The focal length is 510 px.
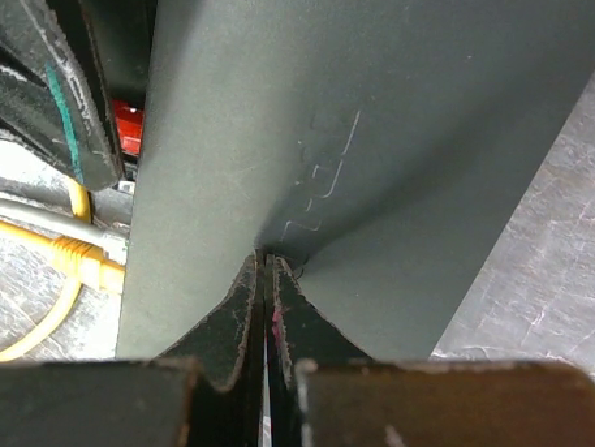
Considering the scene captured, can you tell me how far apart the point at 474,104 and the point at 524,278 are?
0.07 m

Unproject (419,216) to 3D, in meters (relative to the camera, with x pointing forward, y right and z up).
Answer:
(0.139, 0.033, 0.002)

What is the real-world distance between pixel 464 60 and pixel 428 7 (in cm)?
1.5

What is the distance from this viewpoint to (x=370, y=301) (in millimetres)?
154

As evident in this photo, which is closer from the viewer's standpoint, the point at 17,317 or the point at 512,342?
the point at 512,342

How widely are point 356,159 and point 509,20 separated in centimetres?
4.7

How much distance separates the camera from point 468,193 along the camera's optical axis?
0.441 feet

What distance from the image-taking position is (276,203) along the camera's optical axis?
141 millimetres

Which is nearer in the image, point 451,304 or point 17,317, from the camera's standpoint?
point 451,304

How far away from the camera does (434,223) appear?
0.457 feet

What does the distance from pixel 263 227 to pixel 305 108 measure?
0.04 meters

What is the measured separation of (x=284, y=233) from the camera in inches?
5.74

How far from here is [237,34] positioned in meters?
0.12

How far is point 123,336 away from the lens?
0.18 m

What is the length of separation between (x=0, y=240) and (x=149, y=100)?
116 mm

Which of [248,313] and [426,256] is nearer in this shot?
[248,313]

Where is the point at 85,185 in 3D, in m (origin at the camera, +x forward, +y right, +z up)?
(0.138, -0.059, 0.010)

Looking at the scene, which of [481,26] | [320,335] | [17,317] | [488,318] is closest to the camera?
[320,335]

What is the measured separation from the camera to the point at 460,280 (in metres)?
0.15

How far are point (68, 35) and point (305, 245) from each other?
0.267 feet

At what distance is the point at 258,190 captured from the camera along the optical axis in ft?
0.46

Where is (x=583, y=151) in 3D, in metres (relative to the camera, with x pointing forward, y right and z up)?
(0.144, 0.080, 0.020)

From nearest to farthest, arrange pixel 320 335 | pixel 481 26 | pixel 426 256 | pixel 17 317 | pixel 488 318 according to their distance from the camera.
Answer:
pixel 320 335
pixel 481 26
pixel 426 256
pixel 488 318
pixel 17 317
